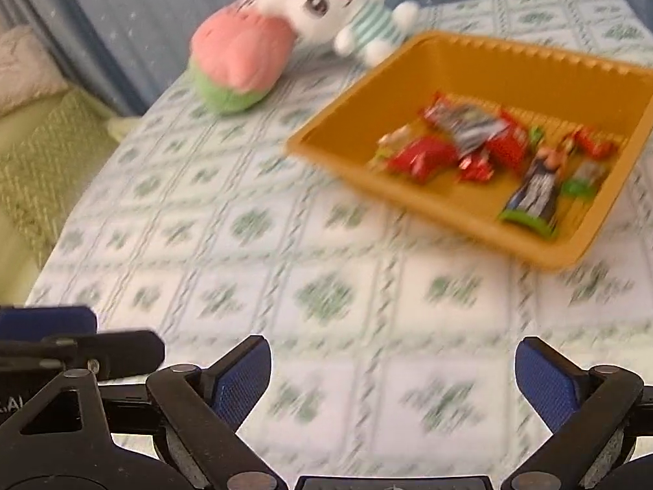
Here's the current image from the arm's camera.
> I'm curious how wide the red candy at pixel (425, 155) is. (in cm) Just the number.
3.4
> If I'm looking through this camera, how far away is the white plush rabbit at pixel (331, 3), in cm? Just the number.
54.4
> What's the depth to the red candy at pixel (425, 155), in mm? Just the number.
399
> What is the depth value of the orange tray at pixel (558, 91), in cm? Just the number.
40.9
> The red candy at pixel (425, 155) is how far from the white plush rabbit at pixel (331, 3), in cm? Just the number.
27.7
